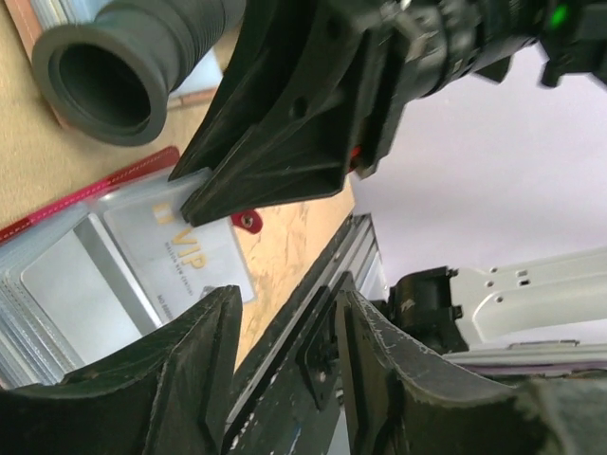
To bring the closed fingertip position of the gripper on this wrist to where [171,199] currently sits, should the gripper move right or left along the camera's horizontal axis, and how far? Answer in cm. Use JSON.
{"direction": "left", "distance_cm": 5.9}

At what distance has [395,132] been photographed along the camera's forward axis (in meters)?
0.194

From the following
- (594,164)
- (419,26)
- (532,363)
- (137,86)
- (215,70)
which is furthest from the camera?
(532,363)

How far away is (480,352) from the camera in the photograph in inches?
29.28

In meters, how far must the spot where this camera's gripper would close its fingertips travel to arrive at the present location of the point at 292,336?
0.266

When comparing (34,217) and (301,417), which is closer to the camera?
(34,217)

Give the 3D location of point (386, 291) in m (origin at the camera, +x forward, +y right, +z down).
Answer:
(0.767, 0.156, 0.120)

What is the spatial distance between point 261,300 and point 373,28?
0.261 metres

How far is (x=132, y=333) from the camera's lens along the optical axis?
0.205 metres

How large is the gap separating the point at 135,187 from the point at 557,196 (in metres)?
0.626

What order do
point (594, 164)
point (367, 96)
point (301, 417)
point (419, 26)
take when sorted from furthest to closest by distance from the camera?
1. point (594, 164)
2. point (301, 417)
3. point (367, 96)
4. point (419, 26)

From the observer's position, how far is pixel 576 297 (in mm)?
343

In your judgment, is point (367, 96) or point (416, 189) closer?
point (367, 96)

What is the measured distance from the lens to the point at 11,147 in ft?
0.588

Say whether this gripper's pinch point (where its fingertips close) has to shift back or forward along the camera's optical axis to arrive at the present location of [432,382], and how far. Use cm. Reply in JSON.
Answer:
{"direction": "back", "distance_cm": 8.0}

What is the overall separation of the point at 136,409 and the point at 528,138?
0.663 meters

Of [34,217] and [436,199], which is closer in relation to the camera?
[34,217]

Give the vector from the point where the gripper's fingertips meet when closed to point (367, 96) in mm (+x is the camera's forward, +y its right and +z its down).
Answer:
(20, 32, -79)

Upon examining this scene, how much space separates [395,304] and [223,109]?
0.326 metres

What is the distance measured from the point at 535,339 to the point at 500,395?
2.650ft

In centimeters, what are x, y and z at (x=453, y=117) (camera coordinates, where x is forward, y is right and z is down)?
(62.7, 23.2, -17.0)

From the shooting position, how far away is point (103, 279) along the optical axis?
191 millimetres

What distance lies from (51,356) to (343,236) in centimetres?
47.1

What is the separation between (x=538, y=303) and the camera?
35.7 cm

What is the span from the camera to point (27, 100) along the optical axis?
18.8cm

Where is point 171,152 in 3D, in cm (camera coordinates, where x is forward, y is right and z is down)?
(27.2, -8.8, -5.0)

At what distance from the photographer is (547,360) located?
2.231 feet
